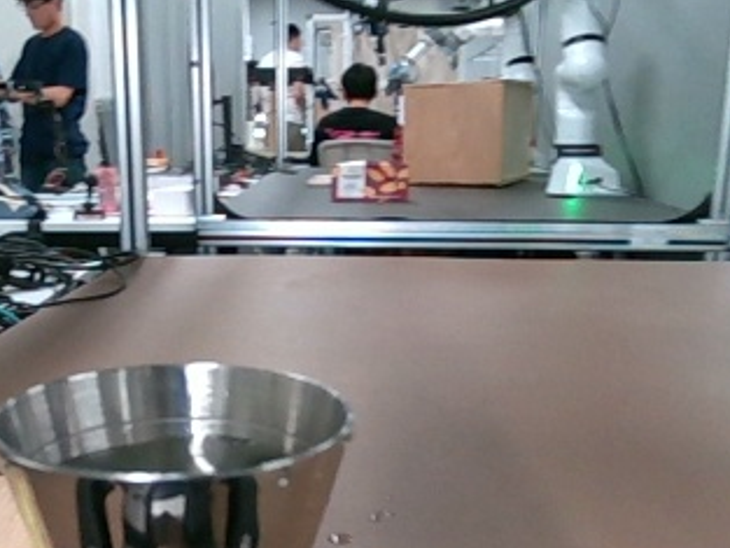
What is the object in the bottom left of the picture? It is a shiny metal cup-like container with an open top.
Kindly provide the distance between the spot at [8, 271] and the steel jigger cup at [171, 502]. They're about 125.4 centimeters apart.
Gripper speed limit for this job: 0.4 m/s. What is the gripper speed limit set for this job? The gripper speed limit is 0.4 m/s.
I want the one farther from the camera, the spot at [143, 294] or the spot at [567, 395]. The spot at [143, 294] is more distant.
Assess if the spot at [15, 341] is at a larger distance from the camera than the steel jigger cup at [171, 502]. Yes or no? Yes.
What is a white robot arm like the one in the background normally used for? It is normally used to move and handle objects automatically.
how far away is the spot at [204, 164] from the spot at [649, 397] approx 156.1 centimeters
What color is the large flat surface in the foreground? The surface in the foreground is brown.
